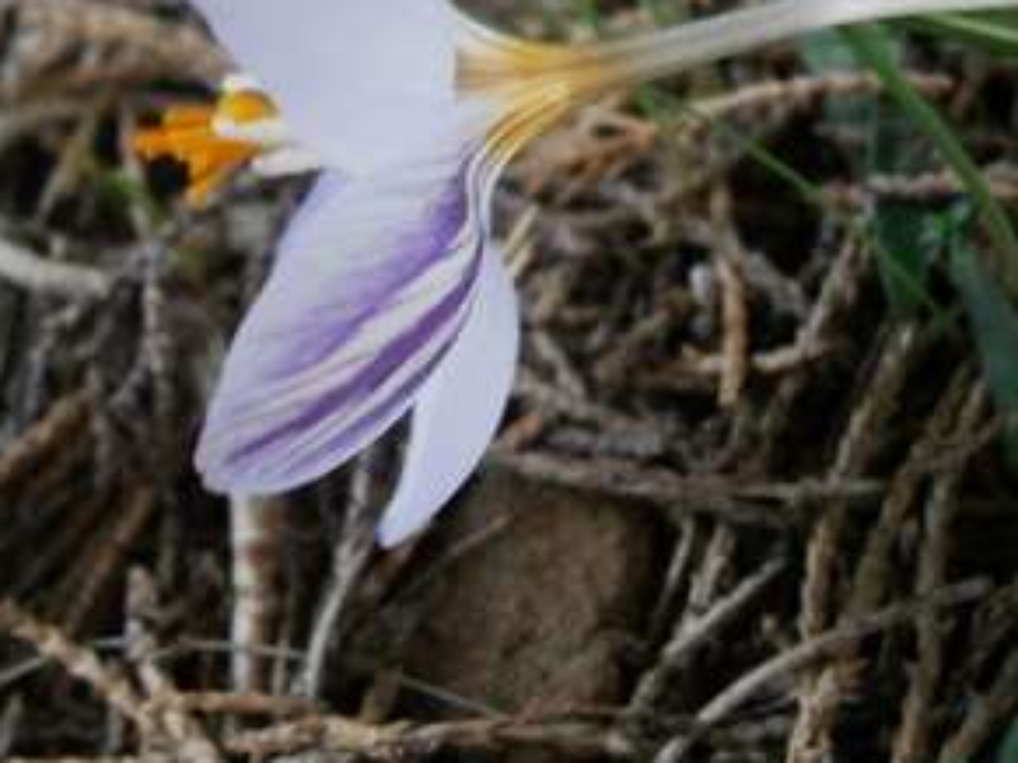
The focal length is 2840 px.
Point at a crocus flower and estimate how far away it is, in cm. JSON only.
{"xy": [421, 141], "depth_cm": 24.4}
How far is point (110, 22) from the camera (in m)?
0.364
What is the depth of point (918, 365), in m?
0.302
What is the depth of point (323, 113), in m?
0.234
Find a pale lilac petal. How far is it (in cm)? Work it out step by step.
Location: (344, 323)
Opposite edges: (232, 491), (463, 148)
Size in the image = √((463 - 232)² + (491 - 148)²) = 414 px
Physical size ≈ 3.5 cm
Distance = focal length · physical size / size in the image = 2840 · 3.5 / 414 = 24.0 cm
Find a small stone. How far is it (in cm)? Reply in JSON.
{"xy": [536, 607], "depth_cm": 30.2}
